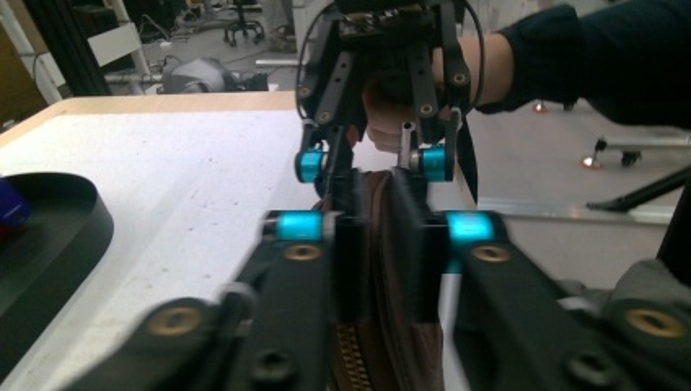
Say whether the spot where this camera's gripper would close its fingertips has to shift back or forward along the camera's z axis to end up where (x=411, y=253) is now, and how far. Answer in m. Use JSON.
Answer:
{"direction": "back", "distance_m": 0.031}

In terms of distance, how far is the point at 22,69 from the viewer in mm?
1701

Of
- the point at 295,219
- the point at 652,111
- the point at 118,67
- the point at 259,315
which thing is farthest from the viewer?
the point at 118,67

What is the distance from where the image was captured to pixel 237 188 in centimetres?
32.4

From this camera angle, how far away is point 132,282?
241mm

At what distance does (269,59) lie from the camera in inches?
107.41

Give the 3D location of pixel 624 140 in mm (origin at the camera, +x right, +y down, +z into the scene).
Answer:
(1223, -239, 1536)

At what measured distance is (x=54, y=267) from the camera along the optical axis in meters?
0.220

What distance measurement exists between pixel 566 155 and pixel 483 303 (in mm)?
1838

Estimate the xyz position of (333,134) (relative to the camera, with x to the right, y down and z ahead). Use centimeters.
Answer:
(-0.6, -3.0, 17.3)

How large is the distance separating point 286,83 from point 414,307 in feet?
7.740

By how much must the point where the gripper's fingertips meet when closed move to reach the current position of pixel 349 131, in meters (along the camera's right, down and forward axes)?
(-0.008, -0.041, 0.073)

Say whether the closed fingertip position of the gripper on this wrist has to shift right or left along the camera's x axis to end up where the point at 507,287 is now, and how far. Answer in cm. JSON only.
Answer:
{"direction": "right", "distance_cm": 1.9}

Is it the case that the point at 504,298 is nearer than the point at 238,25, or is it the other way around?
the point at 504,298

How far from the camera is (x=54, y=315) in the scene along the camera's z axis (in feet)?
0.721

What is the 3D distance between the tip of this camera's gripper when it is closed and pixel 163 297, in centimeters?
18.3

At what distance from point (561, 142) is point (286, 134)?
5.633 feet

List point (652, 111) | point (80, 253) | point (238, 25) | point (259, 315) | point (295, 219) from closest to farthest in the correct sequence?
1. point (259, 315)
2. point (295, 219)
3. point (80, 253)
4. point (652, 111)
5. point (238, 25)

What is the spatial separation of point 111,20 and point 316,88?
2.768 m

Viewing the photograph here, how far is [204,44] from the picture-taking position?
313.6cm

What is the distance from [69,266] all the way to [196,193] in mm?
112

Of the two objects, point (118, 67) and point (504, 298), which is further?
point (118, 67)

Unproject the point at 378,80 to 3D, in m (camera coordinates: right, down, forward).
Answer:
(0.020, -0.071, 0.218)

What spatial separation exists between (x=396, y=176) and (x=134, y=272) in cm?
22.2

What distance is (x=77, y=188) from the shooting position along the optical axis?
11.85 inches

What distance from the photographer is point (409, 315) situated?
0.087m

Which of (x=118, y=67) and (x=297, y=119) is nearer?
(x=297, y=119)
